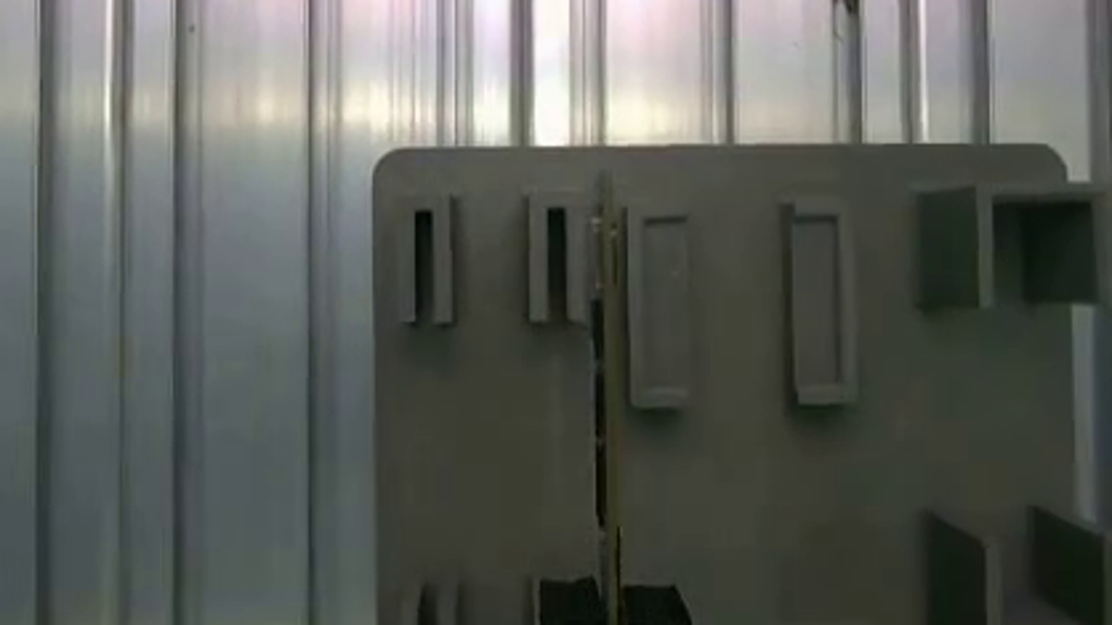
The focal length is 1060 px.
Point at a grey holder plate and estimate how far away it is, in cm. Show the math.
Pixel: (847, 445)
Edges: (379, 450), (1073, 450)
Size in the image = 1073 - 379 = 694 px
Actual size: about 20.5 cm
Depth = focal length * actual size / size in the image = 1060 * 20.5 / 694 = 31.3 cm
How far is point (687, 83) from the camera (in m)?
0.32
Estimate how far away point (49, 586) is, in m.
0.31
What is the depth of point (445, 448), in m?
0.30
